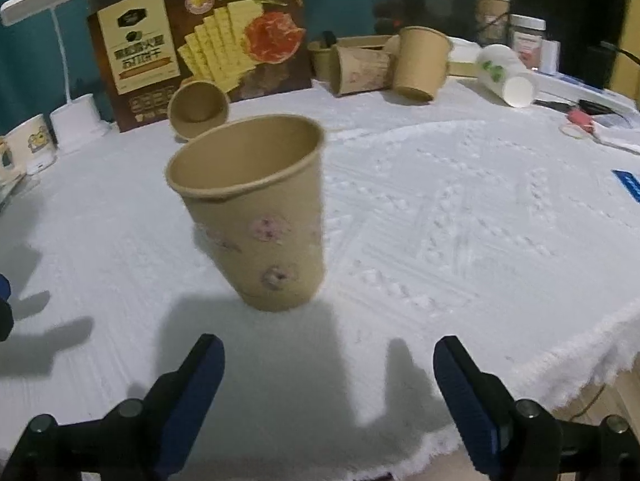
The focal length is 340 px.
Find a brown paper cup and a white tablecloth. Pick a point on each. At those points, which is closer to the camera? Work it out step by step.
Brown paper cup: at (261, 214), depth ~ 13.1 cm
White tablecloth: at (461, 231), depth ~ 21.2 cm
Comparison: 13.1 < 21.2
Closer to the camera: brown paper cup
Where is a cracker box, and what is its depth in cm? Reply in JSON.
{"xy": [199, 36], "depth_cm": 40.6}
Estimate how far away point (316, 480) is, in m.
0.12
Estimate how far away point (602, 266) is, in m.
0.17
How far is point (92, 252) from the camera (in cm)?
23.9
